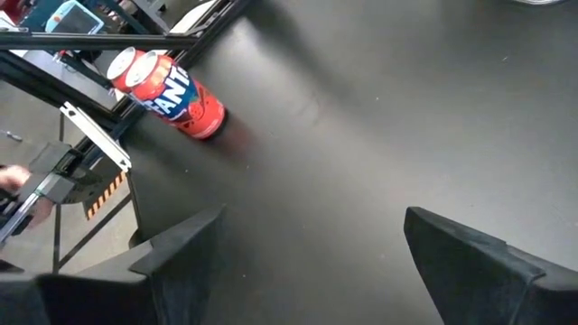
**Question:** narrower than 3 cm, the can at (172, 94)?
**Answer:** no

**Question:** What depth would a depth sensor at the camera report for the can at (172, 94) (cm)?
**Answer:** 35.5 cm

